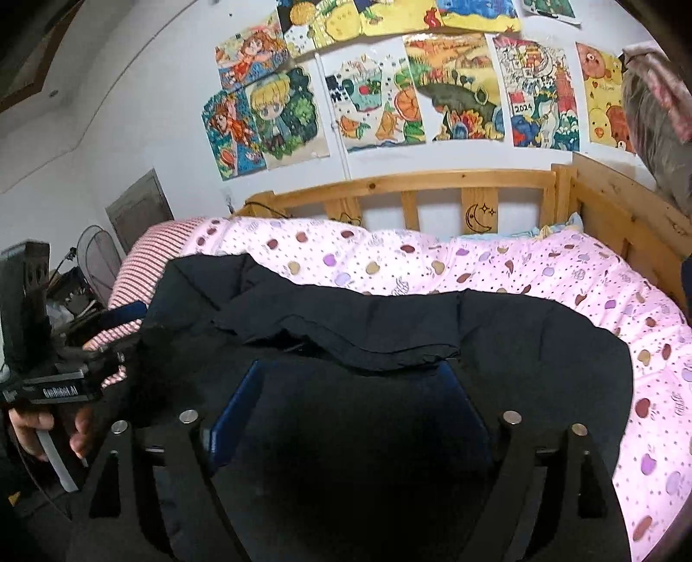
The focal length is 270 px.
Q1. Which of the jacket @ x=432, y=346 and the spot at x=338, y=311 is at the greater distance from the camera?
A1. the spot at x=338, y=311

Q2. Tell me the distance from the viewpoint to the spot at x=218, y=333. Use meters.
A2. 0.254 meters

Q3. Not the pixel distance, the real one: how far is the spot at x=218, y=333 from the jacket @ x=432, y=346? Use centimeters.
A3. 20.9 centimeters

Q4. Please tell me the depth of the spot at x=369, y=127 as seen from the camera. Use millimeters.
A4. 743 millimeters

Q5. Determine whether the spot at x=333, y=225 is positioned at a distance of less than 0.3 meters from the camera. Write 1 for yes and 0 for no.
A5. 0

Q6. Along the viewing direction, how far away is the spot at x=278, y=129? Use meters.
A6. 0.820 meters

